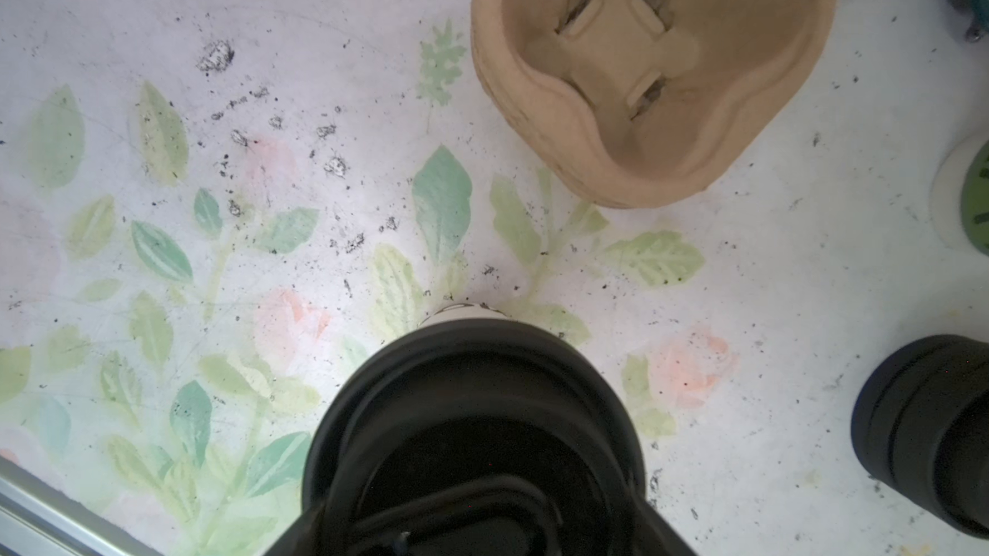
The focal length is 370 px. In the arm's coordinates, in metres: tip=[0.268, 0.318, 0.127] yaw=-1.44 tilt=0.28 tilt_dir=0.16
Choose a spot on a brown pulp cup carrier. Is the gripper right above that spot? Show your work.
Brown pulp cup carrier: at (643, 53)
Spot straight below the gripper: (474, 512)
Gap right in the image ≈ 0.071 m
Gap up in the image ≈ 0.133 m
Image right, in the arm's axes = (cos(yaw), sin(yaw)) = (cos(-1.44), sin(-1.44)) = (0.130, -0.991)
Image up, in the arm's axes = (-sin(yaw), cos(yaw)) = (0.991, 0.130)
Move = gap right × image right + gap up × image up = 0.071 × (0.130, -0.991) + 0.133 × (0.991, 0.130) = (0.141, -0.053) m
Goal = tip + move = (0.268, 0.318) + (0.141, -0.053) = (0.409, 0.265) m
Length of the move = √(0.141² + (-0.053)²) = 0.151 m
Lined up (within 0.02 m)? 0.151 ≥ 0.02, so no
